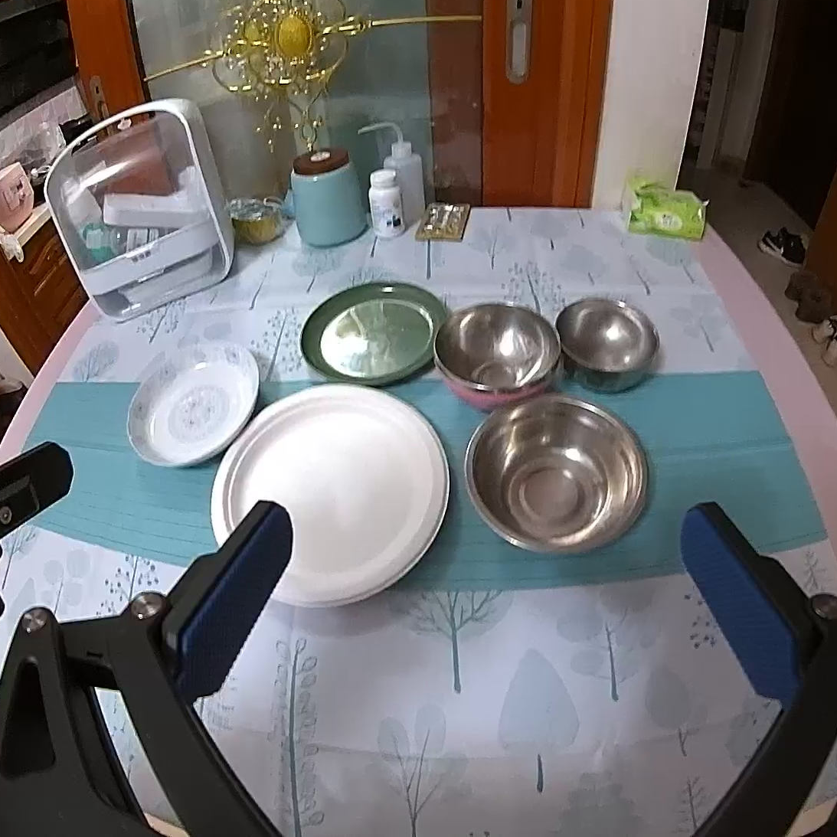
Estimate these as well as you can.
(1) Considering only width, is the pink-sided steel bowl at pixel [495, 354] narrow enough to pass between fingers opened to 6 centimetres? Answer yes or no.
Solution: No
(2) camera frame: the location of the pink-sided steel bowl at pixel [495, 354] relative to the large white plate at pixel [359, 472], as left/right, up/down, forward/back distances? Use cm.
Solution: 12.7 centimetres to the right, 11.0 centimetres up, 5.5 centimetres forward
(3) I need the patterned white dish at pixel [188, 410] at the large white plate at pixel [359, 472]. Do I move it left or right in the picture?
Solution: Right
